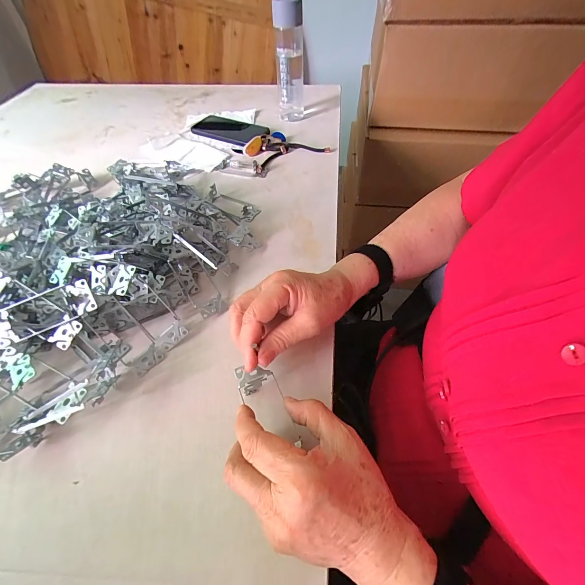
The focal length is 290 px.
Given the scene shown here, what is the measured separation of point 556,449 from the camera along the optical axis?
0.507 ft

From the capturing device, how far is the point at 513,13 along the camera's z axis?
55.2 cm

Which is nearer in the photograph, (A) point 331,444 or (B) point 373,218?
(A) point 331,444

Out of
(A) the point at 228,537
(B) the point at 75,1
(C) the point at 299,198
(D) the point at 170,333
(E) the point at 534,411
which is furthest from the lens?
(B) the point at 75,1

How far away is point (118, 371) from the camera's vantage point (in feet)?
1.033

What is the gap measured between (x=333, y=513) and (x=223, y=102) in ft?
2.688

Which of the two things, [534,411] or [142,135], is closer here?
[534,411]

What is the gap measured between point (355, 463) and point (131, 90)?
96.6 cm

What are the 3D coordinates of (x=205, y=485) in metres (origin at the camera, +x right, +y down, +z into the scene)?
(-0.076, 0.167, 0.254)

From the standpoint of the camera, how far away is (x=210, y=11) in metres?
1.040

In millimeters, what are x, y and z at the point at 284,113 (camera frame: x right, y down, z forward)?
(-17, -390, 639)

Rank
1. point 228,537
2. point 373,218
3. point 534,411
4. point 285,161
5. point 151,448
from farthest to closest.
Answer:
point 373,218 → point 285,161 → point 151,448 → point 228,537 → point 534,411

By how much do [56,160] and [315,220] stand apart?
54.1 centimetres

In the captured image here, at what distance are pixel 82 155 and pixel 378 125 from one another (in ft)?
2.270

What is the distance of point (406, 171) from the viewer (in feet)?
2.701

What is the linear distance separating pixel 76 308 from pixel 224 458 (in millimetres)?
213

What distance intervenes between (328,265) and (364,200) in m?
0.586

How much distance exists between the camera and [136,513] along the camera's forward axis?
0.241m

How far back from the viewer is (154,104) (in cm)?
72.6

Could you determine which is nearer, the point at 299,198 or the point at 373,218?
the point at 299,198

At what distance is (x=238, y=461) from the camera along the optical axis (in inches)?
8.56

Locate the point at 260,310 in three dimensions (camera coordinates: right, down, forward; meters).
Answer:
(-0.030, 0.017, 0.271)

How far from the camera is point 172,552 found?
0.224m
